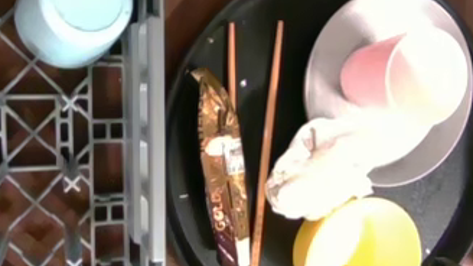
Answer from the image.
Prompt: I'd like the distance from the camera to the plate at (388, 12). Measure in cm.
Response: 43.9 cm

Prompt: What's the pink cup's width? Measure in cm.
Response: 6.4 cm

Prompt: How much does the pink cup measure along its longest side? Measure in cm.
Response: 9.4 cm

